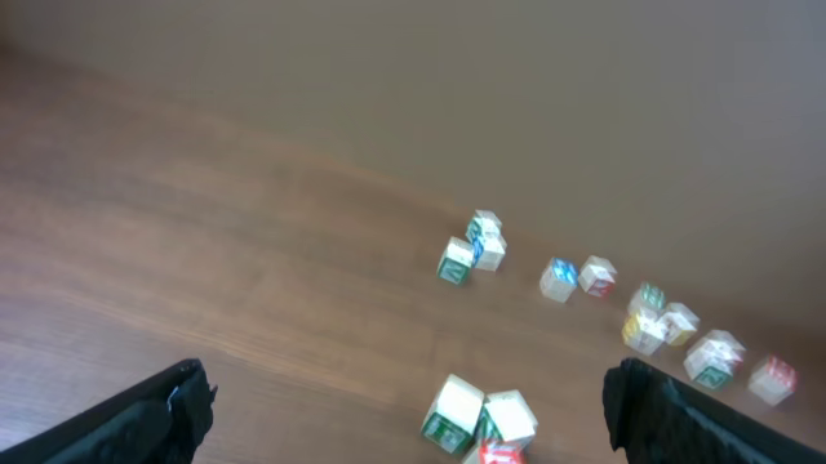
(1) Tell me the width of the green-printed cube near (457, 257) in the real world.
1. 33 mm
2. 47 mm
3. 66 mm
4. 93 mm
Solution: 1
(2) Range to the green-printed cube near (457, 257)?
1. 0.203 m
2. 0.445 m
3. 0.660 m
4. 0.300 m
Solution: 2
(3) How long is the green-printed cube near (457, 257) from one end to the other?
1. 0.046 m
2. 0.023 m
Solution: 1
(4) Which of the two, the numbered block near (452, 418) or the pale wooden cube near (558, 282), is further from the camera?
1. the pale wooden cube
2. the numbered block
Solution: 1
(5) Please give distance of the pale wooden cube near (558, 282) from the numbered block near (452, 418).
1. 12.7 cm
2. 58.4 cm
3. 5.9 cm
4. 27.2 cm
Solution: 4
